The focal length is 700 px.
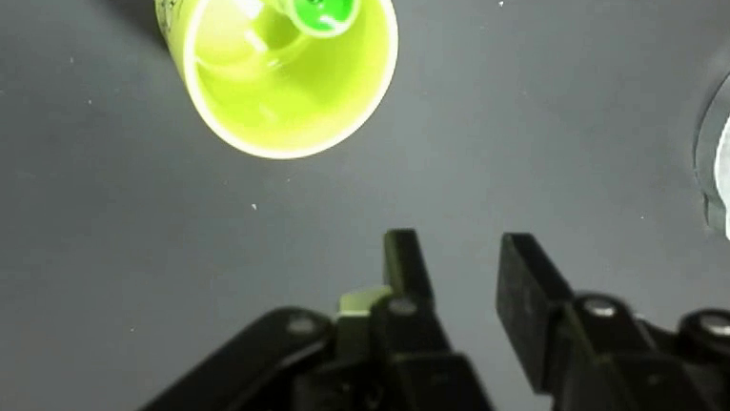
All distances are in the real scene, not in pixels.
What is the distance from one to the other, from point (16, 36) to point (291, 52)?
0.128 m

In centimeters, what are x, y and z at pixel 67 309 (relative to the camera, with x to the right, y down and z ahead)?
(-16.8, 5.9, 39.0)

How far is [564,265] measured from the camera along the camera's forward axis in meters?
0.531

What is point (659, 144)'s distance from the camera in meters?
0.508

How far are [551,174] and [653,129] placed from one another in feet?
0.272

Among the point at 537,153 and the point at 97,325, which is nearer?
the point at 97,325

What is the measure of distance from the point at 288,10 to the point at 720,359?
19.2cm

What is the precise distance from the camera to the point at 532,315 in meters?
0.145

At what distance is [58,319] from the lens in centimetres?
39.0

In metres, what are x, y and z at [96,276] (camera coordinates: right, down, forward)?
(-0.150, 0.040, 0.386)

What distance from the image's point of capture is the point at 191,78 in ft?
0.852

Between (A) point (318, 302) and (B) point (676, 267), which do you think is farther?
(B) point (676, 267)

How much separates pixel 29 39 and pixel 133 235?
0.385 ft

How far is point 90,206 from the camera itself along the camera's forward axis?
366 mm

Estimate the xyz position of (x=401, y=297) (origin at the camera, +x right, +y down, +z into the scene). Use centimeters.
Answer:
(0.7, 1.7, 13.0)

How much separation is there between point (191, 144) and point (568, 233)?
11.24 inches

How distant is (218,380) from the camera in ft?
0.341

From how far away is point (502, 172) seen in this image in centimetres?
46.4

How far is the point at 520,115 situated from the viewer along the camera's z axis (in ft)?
1.471

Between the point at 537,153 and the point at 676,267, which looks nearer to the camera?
the point at 537,153

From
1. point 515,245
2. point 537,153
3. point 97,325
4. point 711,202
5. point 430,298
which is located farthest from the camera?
point 711,202

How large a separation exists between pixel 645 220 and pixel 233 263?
0.318 meters

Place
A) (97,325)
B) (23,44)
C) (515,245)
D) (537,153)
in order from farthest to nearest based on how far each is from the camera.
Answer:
(537,153) > (97,325) > (23,44) > (515,245)
